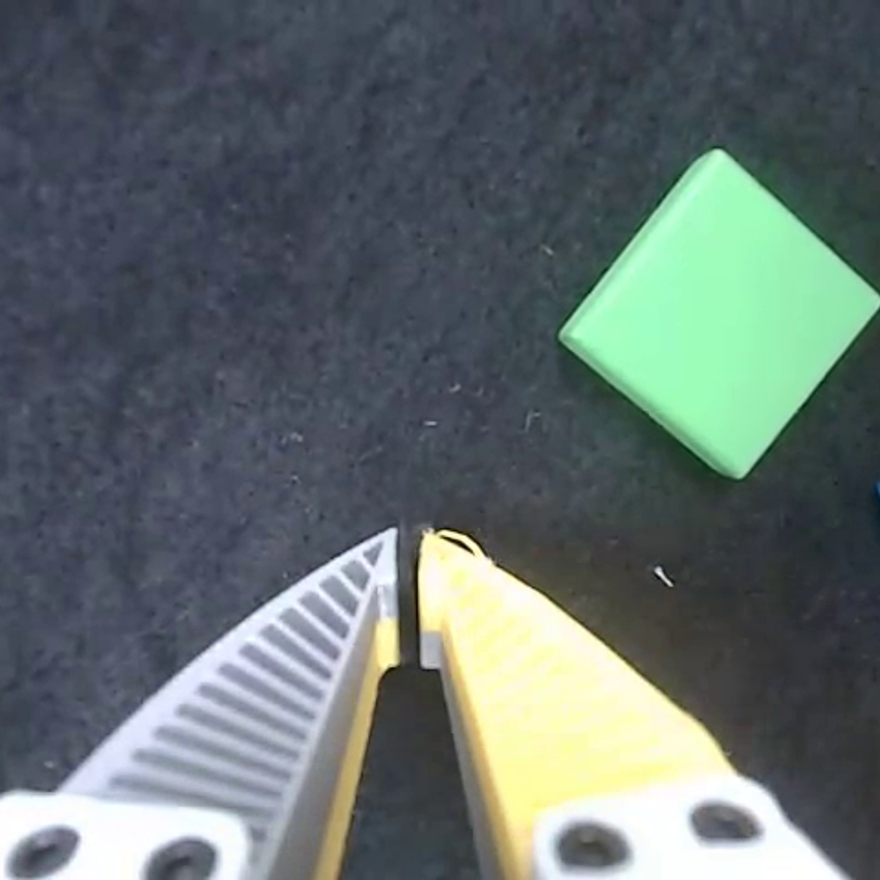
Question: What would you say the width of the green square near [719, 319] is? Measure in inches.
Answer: 1.4

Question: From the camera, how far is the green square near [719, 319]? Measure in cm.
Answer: 12.3

